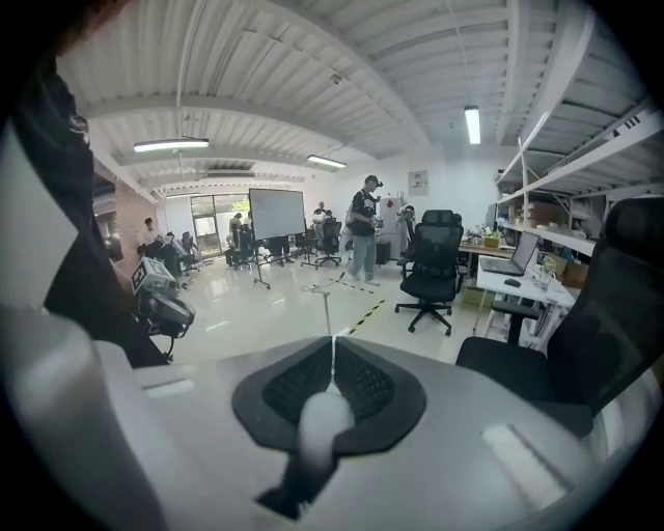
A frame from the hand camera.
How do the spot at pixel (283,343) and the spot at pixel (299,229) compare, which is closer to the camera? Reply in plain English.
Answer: Between the spot at pixel (283,343) and the spot at pixel (299,229), the lens is nearest to the spot at pixel (283,343).
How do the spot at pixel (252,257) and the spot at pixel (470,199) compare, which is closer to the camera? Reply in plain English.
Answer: Between the spot at pixel (252,257) and the spot at pixel (470,199), the lens is nearest to the spot at pixel (470,199).
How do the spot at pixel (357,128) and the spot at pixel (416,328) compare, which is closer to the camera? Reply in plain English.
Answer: Between the spot at pixel (357,128) and the spot at pixel (416,328), the lens is nearest to the spot at pixel (416,328).
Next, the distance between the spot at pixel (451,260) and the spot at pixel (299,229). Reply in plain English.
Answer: Measured in 3D, the distance from the spot at pixel (451,260) to the spot at pixel (299,229) is 2.81 m.
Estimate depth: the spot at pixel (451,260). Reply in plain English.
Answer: Relative to the camera, the spot at pixel (451,260) sits at a depth of 1.42 m.
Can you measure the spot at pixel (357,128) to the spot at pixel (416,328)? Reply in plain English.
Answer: Going straight from the spot at pixel (357,128) to the spot at pixel (416,328) covers 3.67 m.
